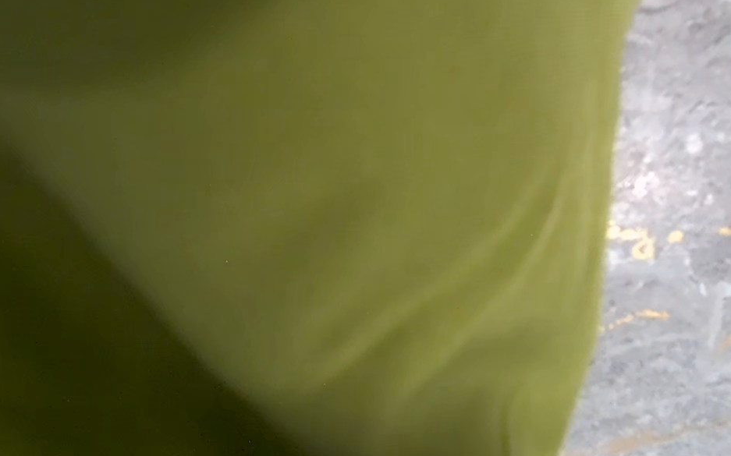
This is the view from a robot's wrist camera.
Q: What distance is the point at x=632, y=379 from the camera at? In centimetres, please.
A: about 10 cm
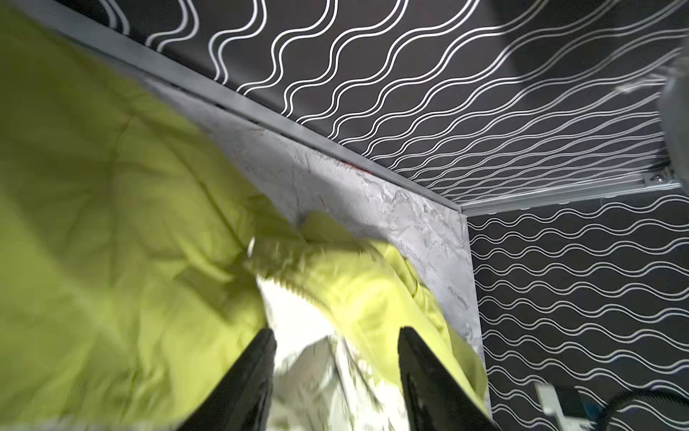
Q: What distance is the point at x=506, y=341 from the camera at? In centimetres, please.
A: about 64 cm
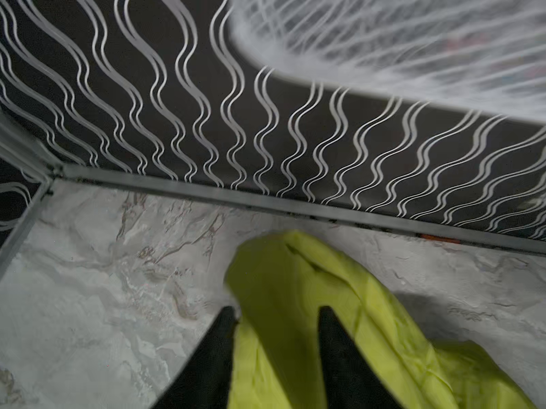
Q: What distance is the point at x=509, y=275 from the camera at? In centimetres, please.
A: about 35 cm
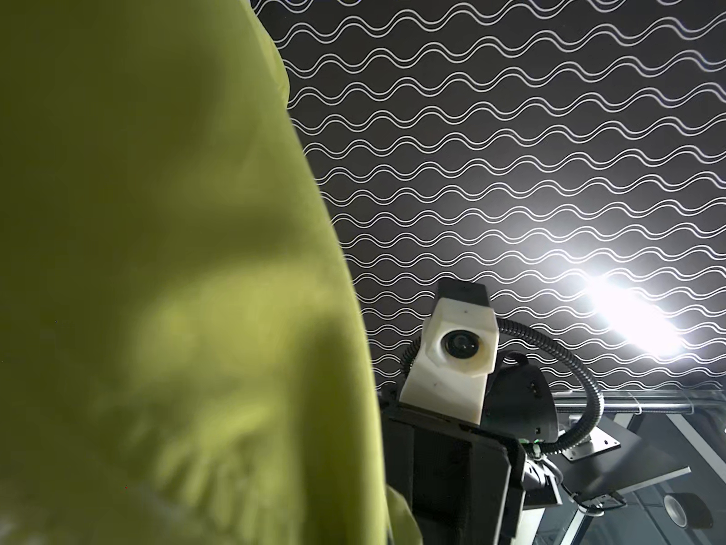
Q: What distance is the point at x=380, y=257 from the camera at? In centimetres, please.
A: about 55 cm
